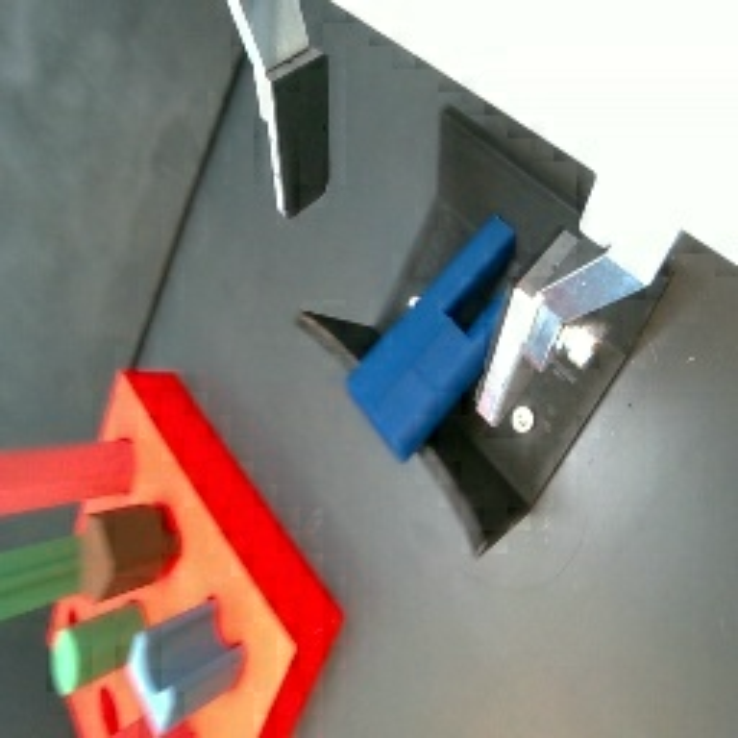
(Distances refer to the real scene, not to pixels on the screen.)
A straight line from point (263, 266) to point (258, 410) would be 3 inches long.
The distance of point (621, 125) from point (681, 269) is about 7 inches.
Given point (652, 707) and point (621, 125), the farther one from the lens is point (652, 707).
